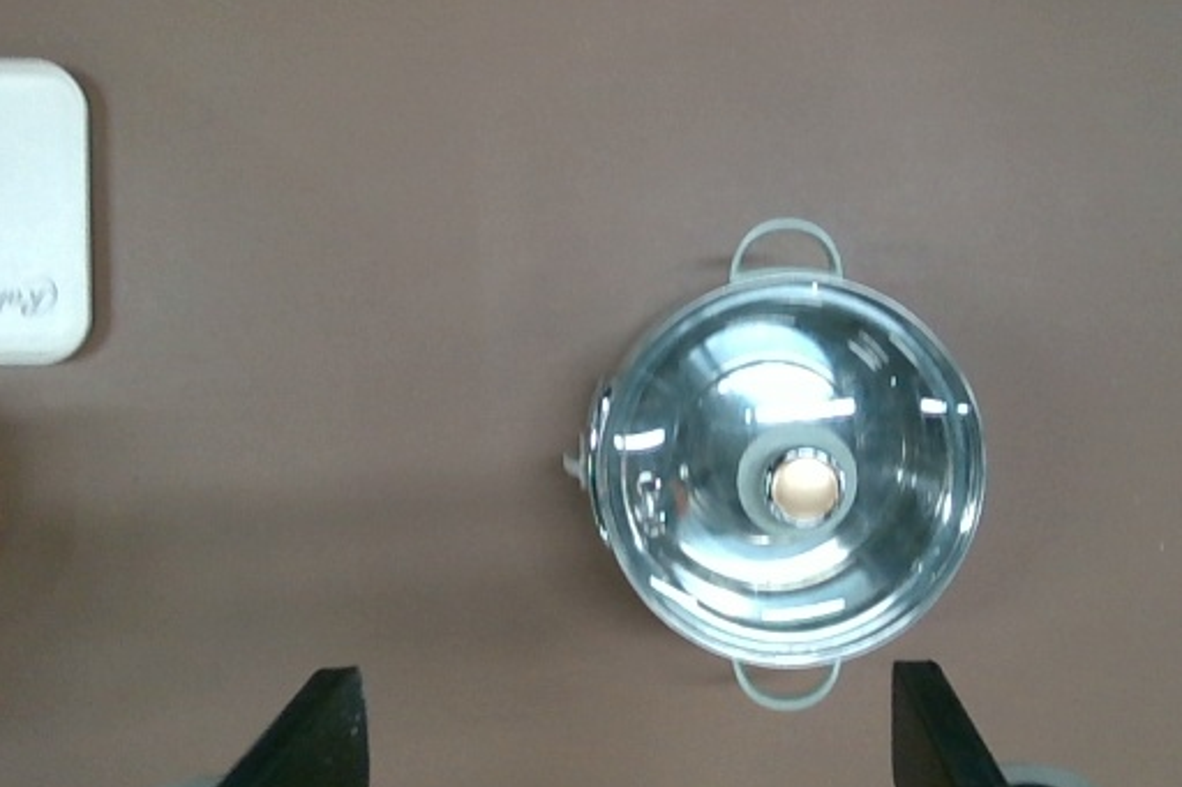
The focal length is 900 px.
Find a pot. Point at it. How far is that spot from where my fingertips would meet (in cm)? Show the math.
Where the fingertips would meet: pixel (630, 679), depth: about 16.4 cm
Pot: pixel (779, 465), depth: about 50.0 cm
Forward = object depth - fingertip depth = 50.0 - 16.4 = 33.6 cm
Right of the fingertips: about 6.1 cm
Down from the fingertips: about 0.2 cm
Straight-line distance = sqrt(forward^2 + right^2 + down^2) = sqrt(33.6^2 + 6.1^2 + 0.2^2) = 34.1 cm
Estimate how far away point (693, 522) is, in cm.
62.0
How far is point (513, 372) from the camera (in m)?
0.676
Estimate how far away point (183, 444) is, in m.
0.668
